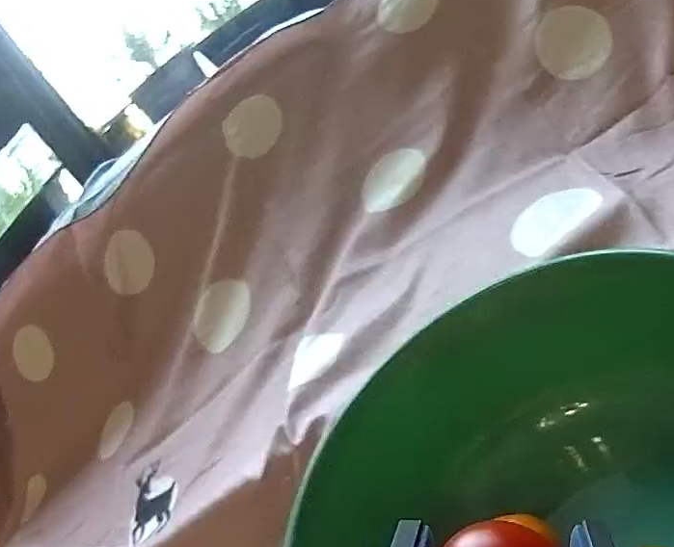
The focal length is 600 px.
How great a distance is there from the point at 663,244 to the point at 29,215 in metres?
1.356

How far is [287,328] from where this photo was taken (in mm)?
491

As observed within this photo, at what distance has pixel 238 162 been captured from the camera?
0.597m

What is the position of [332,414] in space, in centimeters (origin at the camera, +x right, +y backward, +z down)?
(-0.4, -32.6, 7.8)

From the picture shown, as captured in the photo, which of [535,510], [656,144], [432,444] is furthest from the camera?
[656,144]

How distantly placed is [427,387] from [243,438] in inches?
8.77

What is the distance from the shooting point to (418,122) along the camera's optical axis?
526 millimetres

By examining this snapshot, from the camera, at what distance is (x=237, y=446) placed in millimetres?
428

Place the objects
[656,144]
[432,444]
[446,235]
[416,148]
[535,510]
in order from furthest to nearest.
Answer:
[416,148] → [446,235] → [656,144] → [432,444] → [535,510]

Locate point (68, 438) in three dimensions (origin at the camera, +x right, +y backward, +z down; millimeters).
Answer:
(-338, -658, 178)

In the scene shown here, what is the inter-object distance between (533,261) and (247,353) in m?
0.259

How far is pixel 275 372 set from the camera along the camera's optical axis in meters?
0.466

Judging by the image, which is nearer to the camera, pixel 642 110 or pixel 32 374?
pixel 642 110

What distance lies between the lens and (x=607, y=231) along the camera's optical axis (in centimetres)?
33.0

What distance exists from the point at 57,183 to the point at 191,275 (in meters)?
0.873

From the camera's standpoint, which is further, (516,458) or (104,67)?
(104,67)

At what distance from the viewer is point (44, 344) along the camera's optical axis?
0.670 metres

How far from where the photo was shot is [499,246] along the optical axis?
0.395 metres

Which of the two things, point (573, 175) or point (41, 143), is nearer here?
point (573, 175)

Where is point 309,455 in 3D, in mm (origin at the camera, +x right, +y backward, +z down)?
(-18, -321, 99)

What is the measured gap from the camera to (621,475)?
0.212m

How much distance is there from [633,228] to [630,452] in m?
0.158

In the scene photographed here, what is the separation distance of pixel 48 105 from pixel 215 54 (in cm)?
38.1
